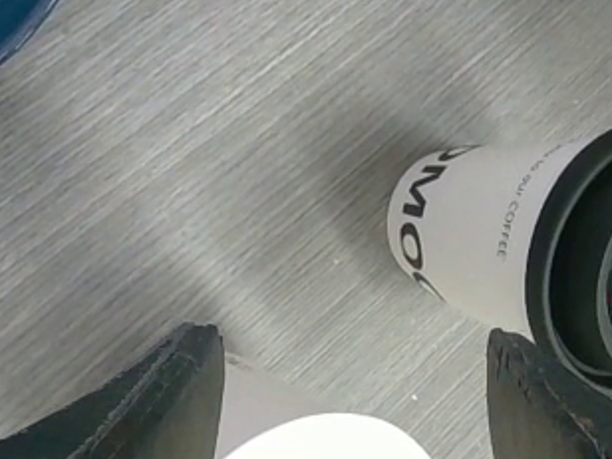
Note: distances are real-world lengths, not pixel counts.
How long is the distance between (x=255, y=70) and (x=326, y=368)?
12.6 centimetres

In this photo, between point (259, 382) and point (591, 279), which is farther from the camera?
point (259, 382)

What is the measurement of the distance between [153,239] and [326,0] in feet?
0.370

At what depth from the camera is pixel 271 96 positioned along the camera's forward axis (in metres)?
0.301

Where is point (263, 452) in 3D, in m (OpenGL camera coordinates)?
(-0.011, -0.056, -0.196)

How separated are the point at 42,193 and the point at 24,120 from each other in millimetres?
25

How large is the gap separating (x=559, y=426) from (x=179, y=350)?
6.1 cm

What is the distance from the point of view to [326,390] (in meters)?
0.331

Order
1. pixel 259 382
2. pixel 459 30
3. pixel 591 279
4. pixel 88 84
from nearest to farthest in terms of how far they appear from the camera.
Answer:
pixel 591 279, pixel 259 382, pixel 88 84, pixel 459 30

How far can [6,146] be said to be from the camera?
0.865ft

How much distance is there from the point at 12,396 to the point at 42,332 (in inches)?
0.95

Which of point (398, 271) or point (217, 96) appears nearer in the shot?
point (217, 96)

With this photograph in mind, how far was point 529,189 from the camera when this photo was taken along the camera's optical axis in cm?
24.4

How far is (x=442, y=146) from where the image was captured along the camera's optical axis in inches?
13.31

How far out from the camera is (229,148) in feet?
0.974

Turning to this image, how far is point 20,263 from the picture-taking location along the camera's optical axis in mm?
271

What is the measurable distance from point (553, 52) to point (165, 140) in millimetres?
187

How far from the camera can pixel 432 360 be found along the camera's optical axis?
0.353 metres

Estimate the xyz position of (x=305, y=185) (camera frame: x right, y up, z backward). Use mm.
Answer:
(0, 17, -313)

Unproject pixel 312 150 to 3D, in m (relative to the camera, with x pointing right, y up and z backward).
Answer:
(0.003, 0.031, -0.312)

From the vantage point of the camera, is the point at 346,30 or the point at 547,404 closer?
the point at 547,404

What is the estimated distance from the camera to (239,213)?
30.2 cm

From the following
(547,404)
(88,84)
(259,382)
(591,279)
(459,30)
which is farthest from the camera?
(459,30)
